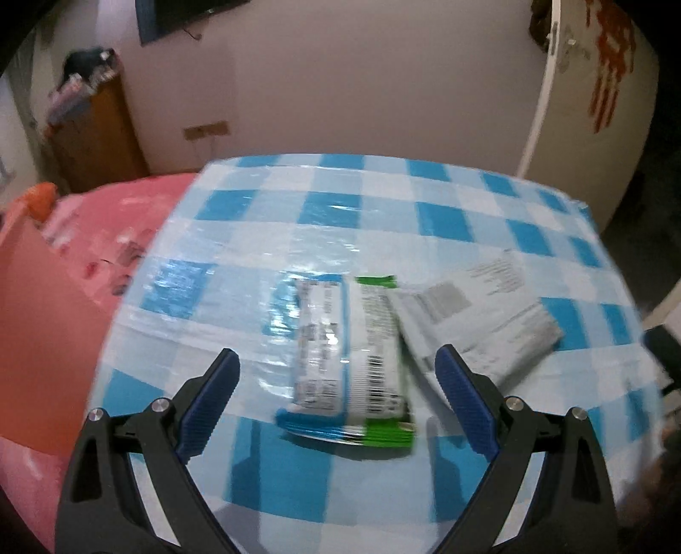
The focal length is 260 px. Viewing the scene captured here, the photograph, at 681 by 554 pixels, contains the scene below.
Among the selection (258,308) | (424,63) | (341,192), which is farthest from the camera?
(424,63)

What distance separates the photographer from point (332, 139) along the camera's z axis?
4.055ft

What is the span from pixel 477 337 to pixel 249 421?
0.455ft

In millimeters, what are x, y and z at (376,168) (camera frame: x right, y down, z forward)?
(49, -136, 301)

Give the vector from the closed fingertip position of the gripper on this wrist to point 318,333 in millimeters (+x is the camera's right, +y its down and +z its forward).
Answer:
(-9, -6, 3)

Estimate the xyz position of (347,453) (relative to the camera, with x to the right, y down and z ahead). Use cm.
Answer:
(0.6, 9.4, 11.8)

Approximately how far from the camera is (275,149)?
1322mm

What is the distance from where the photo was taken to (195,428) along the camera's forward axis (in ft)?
0.213

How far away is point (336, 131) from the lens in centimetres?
119.7

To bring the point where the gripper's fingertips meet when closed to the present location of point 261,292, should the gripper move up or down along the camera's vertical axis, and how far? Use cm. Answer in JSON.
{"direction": "up", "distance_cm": 2.4}

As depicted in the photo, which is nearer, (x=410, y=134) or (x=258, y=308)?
(x=258, y=308)

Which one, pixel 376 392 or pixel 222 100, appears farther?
pixel 222 100

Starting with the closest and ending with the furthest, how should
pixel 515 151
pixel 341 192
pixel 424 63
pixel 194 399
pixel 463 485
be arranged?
pixel 194 399 → pixel 463 485 → pixel 341 192 → pixel 424 63 → pixel 515 151

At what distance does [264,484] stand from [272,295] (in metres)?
0.126

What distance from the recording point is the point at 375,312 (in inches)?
5.85

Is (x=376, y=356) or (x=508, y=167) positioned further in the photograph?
(x=508, y=167)

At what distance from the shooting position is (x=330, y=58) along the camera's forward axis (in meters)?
0.883

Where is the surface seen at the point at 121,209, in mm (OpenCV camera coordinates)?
(-529, -170, 459)

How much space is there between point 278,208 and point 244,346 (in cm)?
14.4

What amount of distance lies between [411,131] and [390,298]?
50.14 inches

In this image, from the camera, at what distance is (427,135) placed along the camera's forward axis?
112.5cm

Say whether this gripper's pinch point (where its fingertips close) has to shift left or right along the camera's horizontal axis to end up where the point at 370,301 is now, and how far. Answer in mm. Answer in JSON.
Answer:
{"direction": "right", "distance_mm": 20}

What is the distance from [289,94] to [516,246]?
50.66 inches

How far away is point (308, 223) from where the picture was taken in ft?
0.758

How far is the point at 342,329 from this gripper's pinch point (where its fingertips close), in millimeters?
10

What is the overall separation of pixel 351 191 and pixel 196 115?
150.8cm

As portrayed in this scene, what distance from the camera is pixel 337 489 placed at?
0.104 meters
